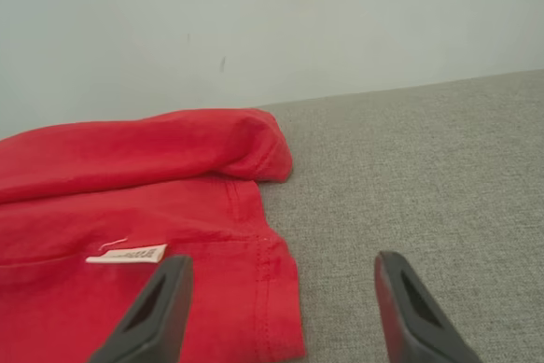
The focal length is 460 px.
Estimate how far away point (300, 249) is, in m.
0.224
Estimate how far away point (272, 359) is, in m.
0.170
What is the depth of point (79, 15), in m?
0.501
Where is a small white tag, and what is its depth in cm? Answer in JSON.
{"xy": [123, 256], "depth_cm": 19.0}
